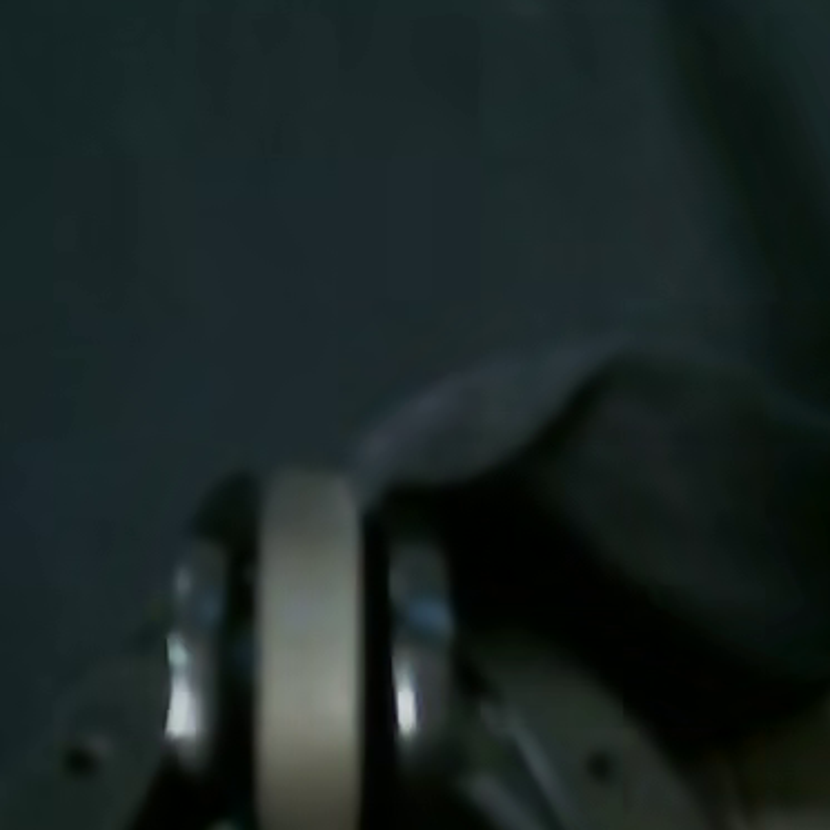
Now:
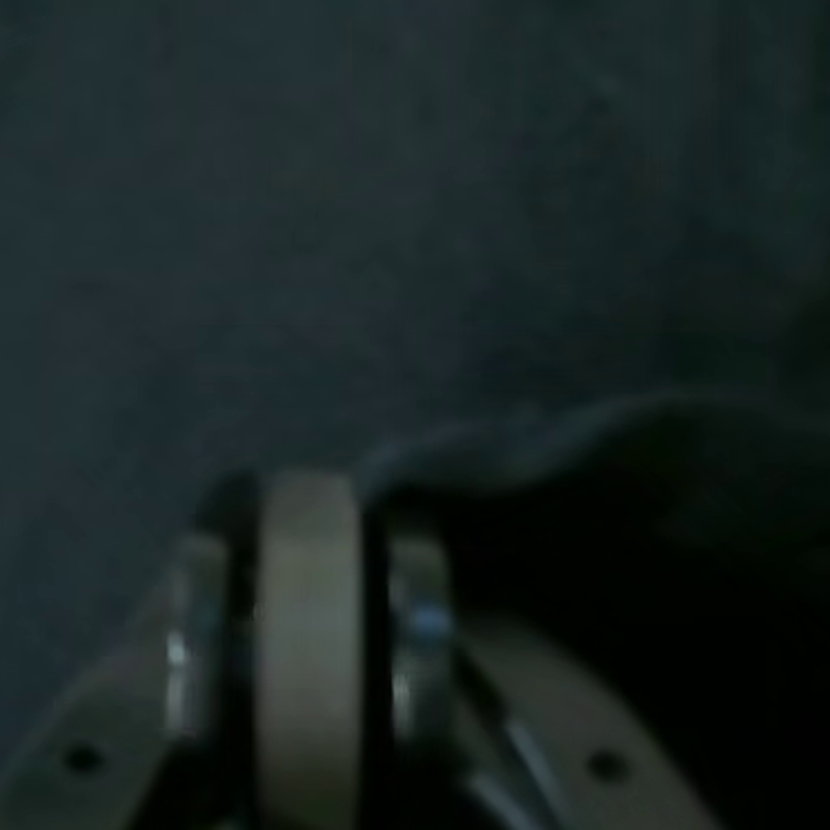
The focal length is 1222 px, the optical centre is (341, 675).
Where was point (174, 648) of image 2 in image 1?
on the gripper
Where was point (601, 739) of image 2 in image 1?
on the gripper
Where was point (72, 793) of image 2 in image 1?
on the gripper
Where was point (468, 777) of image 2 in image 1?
on the gripper
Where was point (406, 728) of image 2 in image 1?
on the gripper
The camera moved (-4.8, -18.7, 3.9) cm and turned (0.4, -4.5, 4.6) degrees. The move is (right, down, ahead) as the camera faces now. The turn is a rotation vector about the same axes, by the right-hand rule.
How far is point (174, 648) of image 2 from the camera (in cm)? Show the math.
Same point in image 1: it moves with the camera, so can't triangulate
Estimated depth ≈ 9.6 cm
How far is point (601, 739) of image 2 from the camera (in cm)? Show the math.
Same point in image 1: it moves with the camera, so can't triangulate
Estimated depth ≈ 8.4 cm
